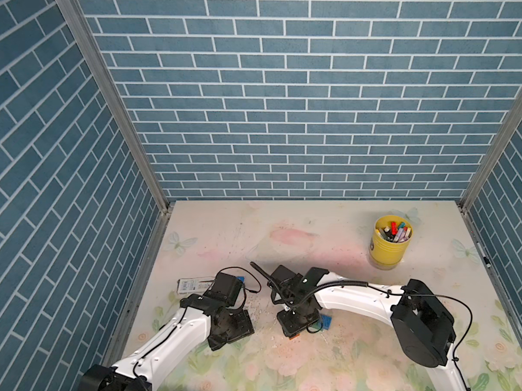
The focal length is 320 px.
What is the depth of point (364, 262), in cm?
107.7
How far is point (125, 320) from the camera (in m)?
0.978
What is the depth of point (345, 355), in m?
0.870
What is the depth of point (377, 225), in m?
0.968
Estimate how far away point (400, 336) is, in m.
0.528
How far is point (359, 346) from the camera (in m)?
0.888
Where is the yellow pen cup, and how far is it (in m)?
(392, 234), 1.000 m
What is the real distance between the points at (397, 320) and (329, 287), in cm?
15.6
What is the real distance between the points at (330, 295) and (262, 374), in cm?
36.8
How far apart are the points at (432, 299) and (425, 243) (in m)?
0.605
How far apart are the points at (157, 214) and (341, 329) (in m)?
0.844
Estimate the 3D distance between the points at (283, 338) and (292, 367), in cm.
8.4
